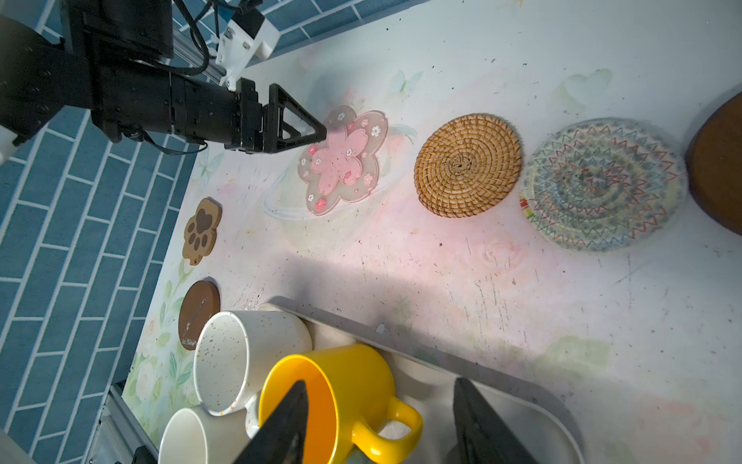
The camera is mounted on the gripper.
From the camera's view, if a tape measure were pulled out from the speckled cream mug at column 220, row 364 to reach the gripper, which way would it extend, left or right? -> right
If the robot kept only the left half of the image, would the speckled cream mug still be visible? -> yes
